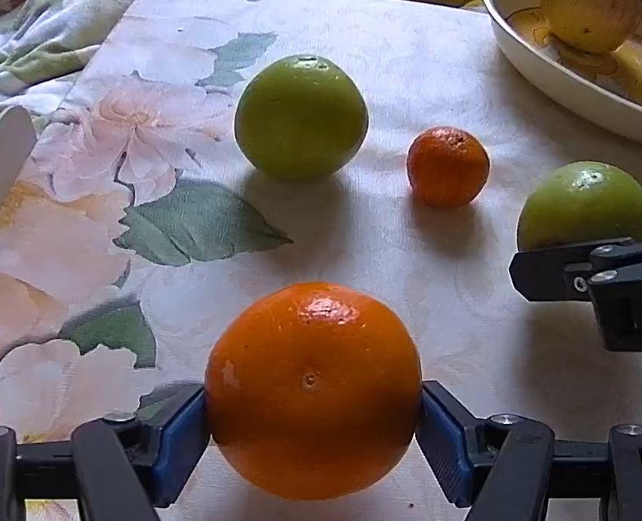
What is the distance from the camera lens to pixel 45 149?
242 mm

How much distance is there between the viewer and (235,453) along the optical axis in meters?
0.13

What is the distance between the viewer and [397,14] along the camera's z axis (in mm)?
360

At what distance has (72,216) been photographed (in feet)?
0.74

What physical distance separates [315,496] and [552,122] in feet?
0.81

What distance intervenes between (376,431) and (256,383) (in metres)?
0.03

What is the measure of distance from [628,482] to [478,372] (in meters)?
0.12

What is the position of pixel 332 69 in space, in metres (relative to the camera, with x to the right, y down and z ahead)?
(0.005, -0.078, 0.226)

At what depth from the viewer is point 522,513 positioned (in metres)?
0.07

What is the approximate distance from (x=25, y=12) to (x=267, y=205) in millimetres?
687

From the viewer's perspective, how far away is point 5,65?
0.63 meters

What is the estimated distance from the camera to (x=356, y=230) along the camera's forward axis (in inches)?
9.15

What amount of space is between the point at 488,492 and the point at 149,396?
0.13 metres

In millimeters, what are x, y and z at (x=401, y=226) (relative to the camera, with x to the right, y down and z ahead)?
(33, -14, 235)

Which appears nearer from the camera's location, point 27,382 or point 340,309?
point 340,309

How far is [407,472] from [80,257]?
0.15 meters

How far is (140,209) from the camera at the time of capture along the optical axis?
0.23 metres

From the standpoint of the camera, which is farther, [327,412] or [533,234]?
[533,234]

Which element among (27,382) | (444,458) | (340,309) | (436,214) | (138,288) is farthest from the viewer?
(436,214)

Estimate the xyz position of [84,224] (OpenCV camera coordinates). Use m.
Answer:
(-0.097, -0.015, 0.224)

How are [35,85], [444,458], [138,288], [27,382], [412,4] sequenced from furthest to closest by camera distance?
1. [35,85]
2. [412,4]
3. [138,288]
4. [27,382]
5. [444,458]

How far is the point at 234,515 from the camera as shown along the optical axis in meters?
0.16

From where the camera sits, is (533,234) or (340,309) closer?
(340,309)
